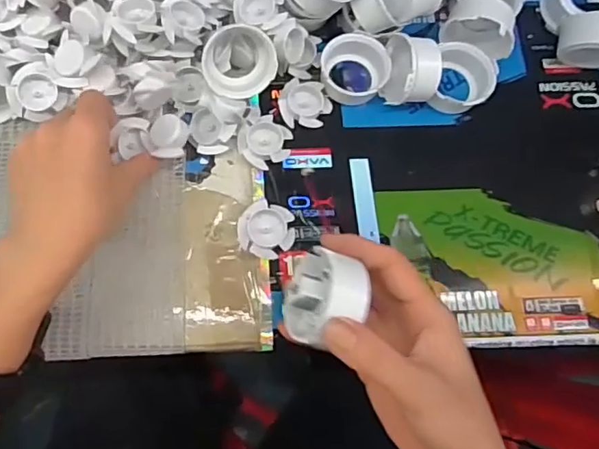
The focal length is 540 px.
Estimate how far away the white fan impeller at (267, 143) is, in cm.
41.9
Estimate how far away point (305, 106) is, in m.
0.424
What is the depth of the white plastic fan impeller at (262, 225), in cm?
39.3
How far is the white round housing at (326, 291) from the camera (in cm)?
31.1
